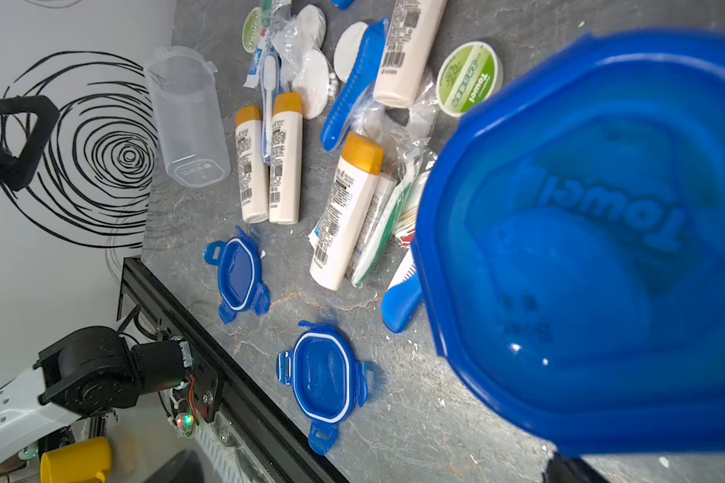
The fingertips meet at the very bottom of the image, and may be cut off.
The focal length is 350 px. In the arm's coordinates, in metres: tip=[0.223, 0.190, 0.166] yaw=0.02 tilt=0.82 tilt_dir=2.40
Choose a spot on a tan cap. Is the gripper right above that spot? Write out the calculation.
Tan cap: at (363, 153)
Going straight down, the gripper lands at: (532, 368)
Gap right in the picture ~ -0.104 m
Gap up in the picture ~ 0.139 m
Picture right, in the arm's axes = (cos(yaw), sin(yaw)) = (cos(0.02), sin(0.02)) = (1.000, 0.020)
Picture up, in the arm's axes = (-sin(yaw), cos(yaw)) = (-0.020, 1.000)
Move = gap right * picture right + gap up * picture up = -0.104 * (1.000, 0.020) + 0.139 * (-0.020, 1.000) = (-0.107, 0.137) m
Target = tip + move = (0.223, 0.190) + (-0.107, 0.137) = (0.116, 0.327) m
Distance to move = sqrt((-0.107)**2 + 0.137**2) = 0.174 m
Lined up (within 0.02 m)? 0.174 >= 0.02, so no
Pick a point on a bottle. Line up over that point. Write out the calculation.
Bottle: at (394, 94)
Going straight down, the gripper lands at: (532, 368)
Gap right in the picture ~ -0.084 m
Gap up in the picture ~ 0.180 m
Picture right, in the arm's axes = (cos(yaw), sin(yaw)) = (cos(0.02), sin(0.02)) = (1.000, 0.020)
Picture up, in the arm's axes = (-sin(yaw), cos(yaw)) = (-0.020, 1.000)
Move = gap right * picture right + gap up * picture up = -0.084 * (1.000, 0.020) + 0.180 * (-0.020, 1.000) = (-0.088, 0.178) m
Target = tip + move = (0.223, 0.190) + (-0.088, 0.178) = (0.135, 0.368) m
Distance to move = sqrt((-0.088)**2 + 0.178**2) = 0.199 m
Lined up already (within 0.02 m)? 0.199 >= 0.02, so no
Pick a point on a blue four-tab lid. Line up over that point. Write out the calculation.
Blue four-tab lid: at (648, 244)
Going straight down, the gripper lands at: (532, 368)
Gap right in the picture ~ 0.060 m
Gap up in the picture ~ 0.053 m
Picture right, in the arm's axes = (cos(yaw), sin(yaw)) = (cos(0.02), sin(0.02)) = (1.000, 0.020)
Picture up, in the arm's axes = (-sin(yaw), cos(yaw)) = (-0.020, 1.000)
Move = gap right * picture right + gap up * picture up = 0.060 * (1.000, 0.020) + 0.053 * (-0.020, 1.000) = (0.059, 0.054) m
Target = tip + move = (0.223, 0.190) + (0.059, 0.054) = (0.282, 0.244) m
Distance to move = sqrt(0.059**2 + 0.054**2) = 0.080 m
Lined up already (within 0.02 m)? 0.080 >= 0.02, so no
